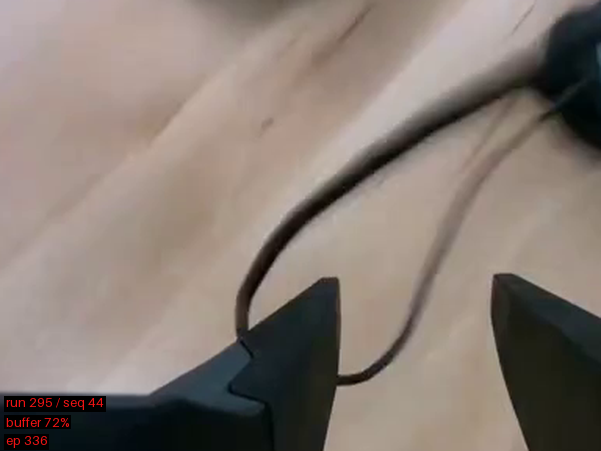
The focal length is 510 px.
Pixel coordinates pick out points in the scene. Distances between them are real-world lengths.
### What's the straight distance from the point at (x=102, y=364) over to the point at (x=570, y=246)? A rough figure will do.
18 centimetres

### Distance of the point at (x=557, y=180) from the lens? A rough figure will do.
19 centimetres

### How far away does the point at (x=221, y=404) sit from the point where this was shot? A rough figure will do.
6 centimetres

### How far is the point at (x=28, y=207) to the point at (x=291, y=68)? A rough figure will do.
9 centimetres

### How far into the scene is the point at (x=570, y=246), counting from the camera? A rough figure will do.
19 centimetres

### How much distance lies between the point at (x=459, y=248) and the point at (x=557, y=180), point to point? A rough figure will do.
5 centimetres

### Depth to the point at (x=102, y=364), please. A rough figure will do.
17 centimetres

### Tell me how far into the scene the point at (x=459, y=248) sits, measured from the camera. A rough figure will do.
19 centimetres

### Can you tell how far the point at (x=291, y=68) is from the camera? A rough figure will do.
18 centimetres

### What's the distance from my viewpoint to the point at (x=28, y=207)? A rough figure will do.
16 centimetres

